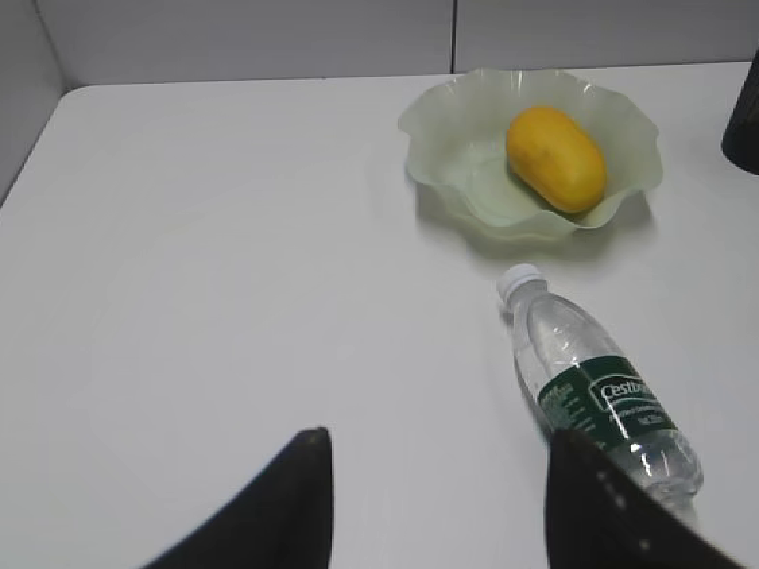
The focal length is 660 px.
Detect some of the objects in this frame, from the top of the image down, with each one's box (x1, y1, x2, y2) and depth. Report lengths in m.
- pale green bowl: [399, 70, 662, 239]; 0.585 m
- yellow fruit: [506, 105, 607, 213]; 0.523 m
- clear plastic water bottle: [497, 264, 704, 508]; 0.376 m

